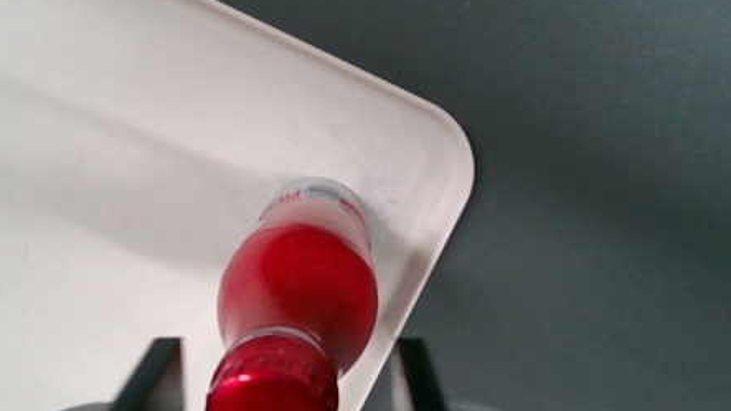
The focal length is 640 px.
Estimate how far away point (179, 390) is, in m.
0.147
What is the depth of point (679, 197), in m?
0.310
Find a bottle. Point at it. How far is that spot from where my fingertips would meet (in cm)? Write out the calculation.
Where the fingertips would meet: at (279, 369), depth ~ 15.5 cm
Bottle: at (299, 289), depth ~ 17.4 cm
Ahead = object depth - fingertip depth = 17.4 - 15.5 = 1.9 cm
Right of the fingertips ~ 0.4 cm
Down from the fingertips ~ -1.5 cm
Total distance = sqrt(ahead**2 + right**2 + down**2) = sqrt(1.9**2 + 0.4**2 + (-1.5)**2) = 2.5 cm
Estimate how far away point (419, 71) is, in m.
0.307
